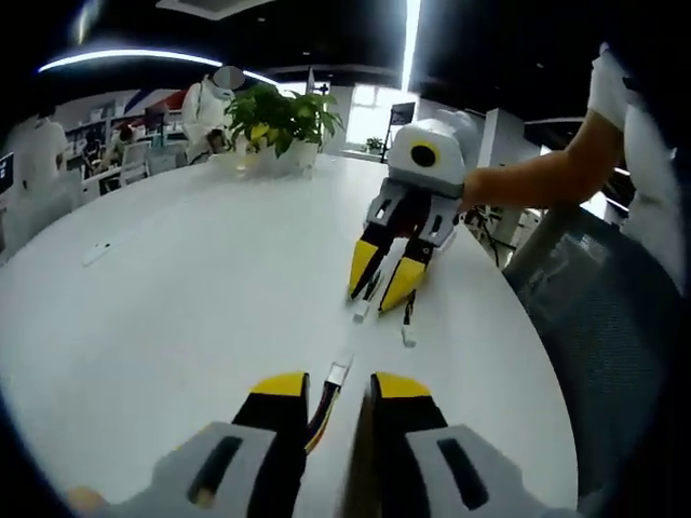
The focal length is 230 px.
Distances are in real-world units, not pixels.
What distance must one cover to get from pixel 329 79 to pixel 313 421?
596.0 centimetres

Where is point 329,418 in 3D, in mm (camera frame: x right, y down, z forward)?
(-8, 84, 108)

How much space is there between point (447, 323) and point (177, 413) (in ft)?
0.724

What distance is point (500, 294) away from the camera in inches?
9.75

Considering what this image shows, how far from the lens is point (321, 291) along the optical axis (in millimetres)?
206

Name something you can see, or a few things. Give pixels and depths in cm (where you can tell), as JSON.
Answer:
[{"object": "potted plant", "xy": [279, 124], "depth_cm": 54.1}, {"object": "wired cable", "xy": [322, 416]}, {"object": "white tabletop", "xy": [184, 302], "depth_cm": 16.1}]

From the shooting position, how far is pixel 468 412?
0.112 meters

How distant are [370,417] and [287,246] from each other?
0.211 metres

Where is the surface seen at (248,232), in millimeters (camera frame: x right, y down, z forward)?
(-129, -48, 291)

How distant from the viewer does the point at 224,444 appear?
45mm

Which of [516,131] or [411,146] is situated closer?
[411,146]

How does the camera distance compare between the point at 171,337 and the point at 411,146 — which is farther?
the point at 411,146

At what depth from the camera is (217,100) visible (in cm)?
103.7

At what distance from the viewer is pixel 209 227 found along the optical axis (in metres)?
0.291

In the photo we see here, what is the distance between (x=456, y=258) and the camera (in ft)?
1.034

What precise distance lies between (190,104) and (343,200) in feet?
4.574

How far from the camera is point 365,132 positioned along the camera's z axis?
438.0 centimetres

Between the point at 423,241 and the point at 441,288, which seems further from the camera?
the point at 441,288
